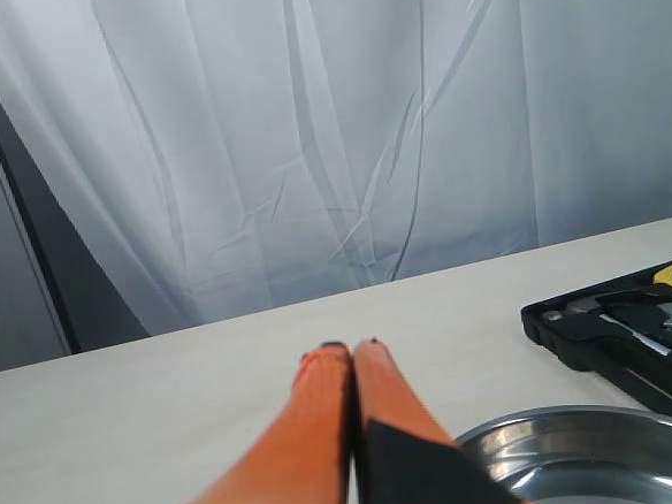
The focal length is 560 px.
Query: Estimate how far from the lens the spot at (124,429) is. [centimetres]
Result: Approx. 48.7 centimetres
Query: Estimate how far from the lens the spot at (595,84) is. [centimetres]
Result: Approx. 70.4 centimetres
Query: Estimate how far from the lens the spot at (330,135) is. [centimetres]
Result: Approx. 67.7 centimetres
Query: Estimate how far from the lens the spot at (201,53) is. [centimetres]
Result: Approx. 62.6 centimetres
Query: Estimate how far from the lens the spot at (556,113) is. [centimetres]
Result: Approx. 71.1 centimetres
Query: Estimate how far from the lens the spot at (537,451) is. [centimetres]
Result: Approx. 34.4 centimetres
